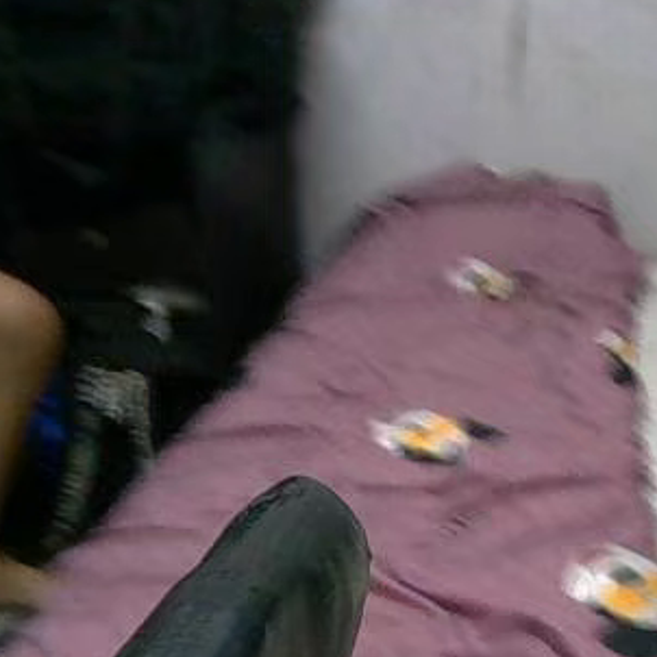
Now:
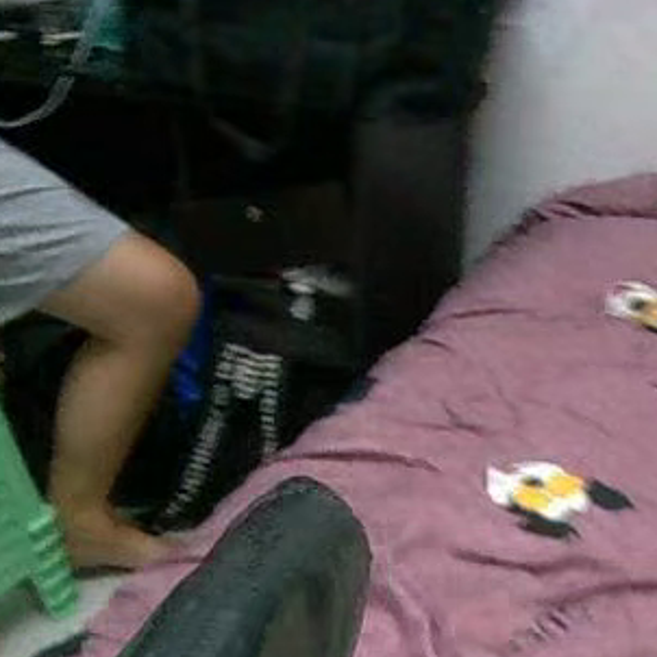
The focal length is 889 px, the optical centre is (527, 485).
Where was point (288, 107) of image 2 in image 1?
[119, 131]
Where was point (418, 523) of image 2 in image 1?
[322, 470]
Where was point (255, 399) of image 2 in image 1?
[121, 415]
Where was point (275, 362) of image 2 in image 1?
[134, 377]
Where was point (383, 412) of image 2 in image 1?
[263, 393]
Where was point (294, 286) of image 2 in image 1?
[144, 302]
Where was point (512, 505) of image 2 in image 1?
[400, 447]
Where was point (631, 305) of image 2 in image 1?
[470, 279]
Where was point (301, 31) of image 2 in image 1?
[123, 57]
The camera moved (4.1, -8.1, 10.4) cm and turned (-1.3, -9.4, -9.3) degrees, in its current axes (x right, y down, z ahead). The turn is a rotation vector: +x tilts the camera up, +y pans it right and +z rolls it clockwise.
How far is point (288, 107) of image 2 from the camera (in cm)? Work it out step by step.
Same point in image 1: (119, 131)
Lens distortion: small
Corrected for the turn = (119, 131) rotated by (1.3, 9.4, 9.3) degrees = (341, 80)
Shift in x = 341 - 288 = 53 px
Pixels from centre = 341 - 527 = -186 px
Depth = (focal length · move right - pixels from centre · move ahead) / shift = (889 · 4.1 - (-186) · 10.4) / 53 = (3644.9 - (-1934.4)) / 53 = 5579.3 / 53 = 105.3 cm
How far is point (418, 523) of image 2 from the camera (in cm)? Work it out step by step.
Same point in image 1: (322, 470)
Lens distortion: small
Corrected for the turn = (322, 470) rotated by (1.3, 9.4, 9.3) degrees = (477, 430)
Shift in y = 430 - 523 = -93 px
Pixels from centre = 430 - 485 = -55 px
Depth = (focal length · move down - pixels from centre · move ahead) / shift = (889 · (-8.1) - (-55) · 10.4) / (-93) = (-7200.9 - (-572)) / (-93) = -6628.9 / (-93) = 71.3 cm
